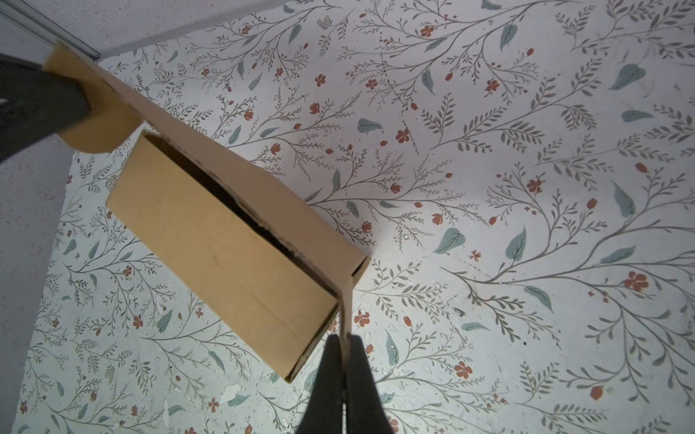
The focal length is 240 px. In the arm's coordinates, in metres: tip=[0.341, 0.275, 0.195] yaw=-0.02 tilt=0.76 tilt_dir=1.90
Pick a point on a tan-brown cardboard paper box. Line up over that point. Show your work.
Tan-brown cardboard paper box: at (242, 240)
Going straight down, the gripper lands at: (397, 304)
Offset right in the image ≈ -0.063 m
Offset up in the image ≈ 0.044 m
Image right, in the arm's axes = (cos(yaw), sin(yaw)) = (cos(-0.02), sin(-0.02)) = (1.000, -0.020)
Image up, in the arm's axes = (-sin(yaw), cos(yaw)) = (0.020, 1.000)
Move = offset right * image right + offset up * image up = -0.063 * (1.000, -0.020) + 0.044 * (0.020, 1.000) = (-0.062, 0.045) m
New position = tip + move = (0.341, 0.275) + (-0.062, 0.045) = (0.279, 0.320) m
Distance to move = sqrt((-0.062)^2 + 0.045^2) = 0.077 m
Lined up already (within 0.02 m)? 0.077 >= 0.02, so no
